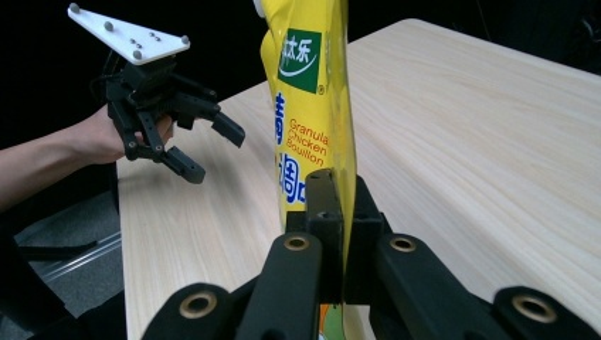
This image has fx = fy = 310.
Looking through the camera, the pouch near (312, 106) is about 12.0 centimeters away.
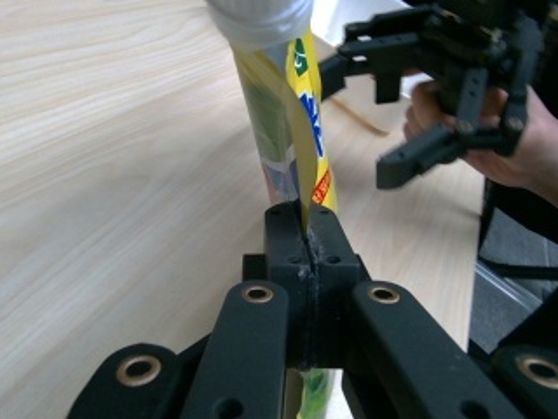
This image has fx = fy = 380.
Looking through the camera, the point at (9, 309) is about 15.8 centimeters away.
